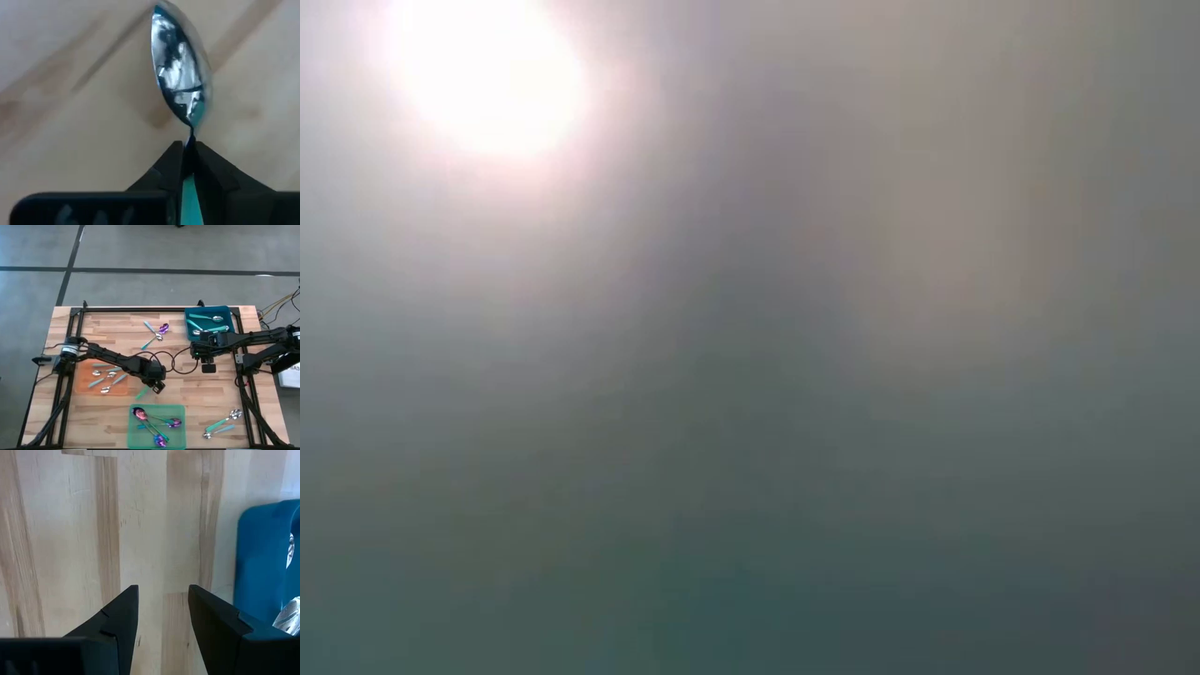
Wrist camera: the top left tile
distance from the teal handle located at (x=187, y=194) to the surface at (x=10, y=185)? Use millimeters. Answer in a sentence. The real-world distance between the teal handle located at (x=187, y=194) and the surface at (x=10, y=185) is approximately 82 millimeters.
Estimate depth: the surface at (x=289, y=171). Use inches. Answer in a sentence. The camera sees the surface at (x=289, y=171) at a depth of 4.5 inches.
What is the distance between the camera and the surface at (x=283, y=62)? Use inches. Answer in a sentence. Measured from the camera, the surface at (x=283, y=62) is 4.1 inches away.
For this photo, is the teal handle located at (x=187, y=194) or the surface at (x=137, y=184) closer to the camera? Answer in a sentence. The nearer to the camera, of the teal handle located at (x=187, y=194) and the surface at (x=137, y=184), is the surface at (x=137, y=184).
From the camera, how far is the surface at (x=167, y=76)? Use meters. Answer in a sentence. Measured from the camera, the surface at (x=167, y=76) is 0.088 meters away.
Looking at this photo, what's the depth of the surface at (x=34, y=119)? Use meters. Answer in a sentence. From the lens, the surface at (x=34, y=119) is about 0.093 meters away.
